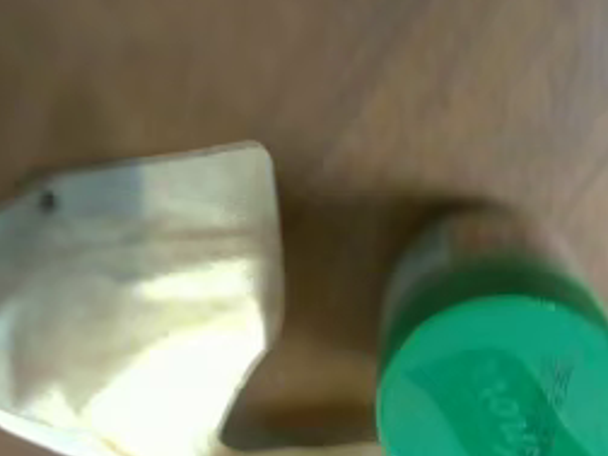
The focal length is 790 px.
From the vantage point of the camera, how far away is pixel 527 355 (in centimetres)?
19.1

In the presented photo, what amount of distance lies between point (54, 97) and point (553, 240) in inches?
7.06

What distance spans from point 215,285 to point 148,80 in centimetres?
7.6

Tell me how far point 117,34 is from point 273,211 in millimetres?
80

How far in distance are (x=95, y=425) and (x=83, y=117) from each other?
0.353 feet

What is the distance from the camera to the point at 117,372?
23.3cm

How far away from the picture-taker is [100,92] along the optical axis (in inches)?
10.74

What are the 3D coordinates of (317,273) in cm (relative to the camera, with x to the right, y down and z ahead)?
(0.5, 1.6, 28.1)

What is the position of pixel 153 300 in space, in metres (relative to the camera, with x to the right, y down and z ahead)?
(-0.046, 0.022, 0.241)

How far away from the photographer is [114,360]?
0.234m

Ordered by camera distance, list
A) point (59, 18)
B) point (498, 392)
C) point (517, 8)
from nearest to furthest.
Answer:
point (498, 392)
point (517, 8)
point (59, 18)

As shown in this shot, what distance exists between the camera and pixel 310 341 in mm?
289

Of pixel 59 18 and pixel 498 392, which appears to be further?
pixel 59 18

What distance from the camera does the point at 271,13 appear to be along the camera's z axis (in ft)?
0.841

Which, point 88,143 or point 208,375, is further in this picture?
point 88,143

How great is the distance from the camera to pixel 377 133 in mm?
263

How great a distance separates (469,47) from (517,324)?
10.2 cm

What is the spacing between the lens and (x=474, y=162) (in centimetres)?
26.2

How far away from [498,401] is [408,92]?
0.109 m

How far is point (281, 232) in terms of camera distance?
278 mm

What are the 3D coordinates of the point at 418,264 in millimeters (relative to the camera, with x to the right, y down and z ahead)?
(35, 11, 235)

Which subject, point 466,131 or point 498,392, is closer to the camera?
point 498,392

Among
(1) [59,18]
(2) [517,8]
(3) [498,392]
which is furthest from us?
(1) [59,18]
